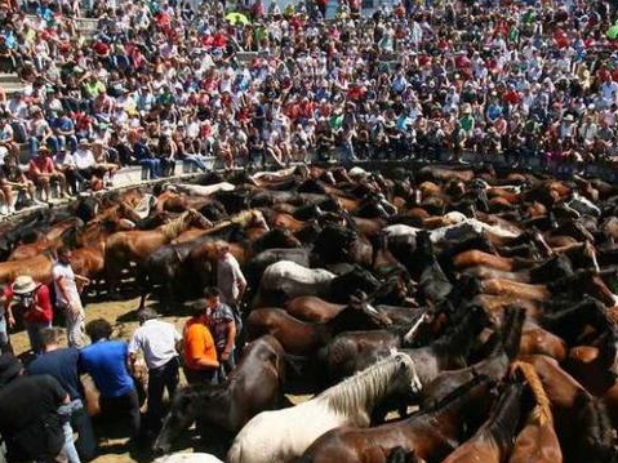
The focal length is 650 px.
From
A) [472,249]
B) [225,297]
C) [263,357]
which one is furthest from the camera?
[472,249]

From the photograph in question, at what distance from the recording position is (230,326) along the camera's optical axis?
843 centimetres

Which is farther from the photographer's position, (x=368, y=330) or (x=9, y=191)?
(x=9, y=191)

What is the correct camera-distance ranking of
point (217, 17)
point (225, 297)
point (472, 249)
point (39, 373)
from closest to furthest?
1. point (39, 373)
2. point (225, 297)
3. point (472, 249)
4. point (217, 17)

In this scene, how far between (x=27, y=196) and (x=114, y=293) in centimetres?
525

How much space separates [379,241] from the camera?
40.3 ft

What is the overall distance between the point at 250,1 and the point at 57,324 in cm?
2404

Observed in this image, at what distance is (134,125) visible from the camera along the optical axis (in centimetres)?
2086

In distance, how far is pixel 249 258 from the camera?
1213 cm

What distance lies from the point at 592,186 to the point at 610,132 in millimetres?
3594

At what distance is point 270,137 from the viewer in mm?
22912

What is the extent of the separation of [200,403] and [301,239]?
565 centimetres

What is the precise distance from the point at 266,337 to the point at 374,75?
67.8 ft

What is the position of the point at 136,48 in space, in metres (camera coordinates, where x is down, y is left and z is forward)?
(-6.62, 6.17, 24.15)

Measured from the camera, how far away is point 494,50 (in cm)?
2684

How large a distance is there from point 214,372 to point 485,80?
66.0 feet

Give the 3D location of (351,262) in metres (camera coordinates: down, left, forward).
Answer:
(0.56, -0.79, 11.88)

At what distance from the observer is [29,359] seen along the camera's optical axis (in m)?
10.2

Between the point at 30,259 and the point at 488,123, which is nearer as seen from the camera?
the point at 30,259

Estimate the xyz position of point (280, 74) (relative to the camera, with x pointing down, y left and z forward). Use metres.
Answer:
(-6.31, 1.09, 26.25)

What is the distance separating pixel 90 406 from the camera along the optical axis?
315 inches

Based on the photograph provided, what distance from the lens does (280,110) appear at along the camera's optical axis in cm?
2390

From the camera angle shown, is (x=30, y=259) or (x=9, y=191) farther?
(x=9, y=191)
